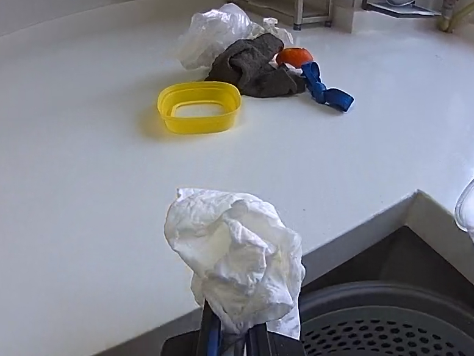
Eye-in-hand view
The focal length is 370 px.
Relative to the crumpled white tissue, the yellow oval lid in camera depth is farther.
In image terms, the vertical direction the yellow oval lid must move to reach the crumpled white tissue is down.
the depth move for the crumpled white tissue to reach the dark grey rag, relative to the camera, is farther
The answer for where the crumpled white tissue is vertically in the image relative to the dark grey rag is down.
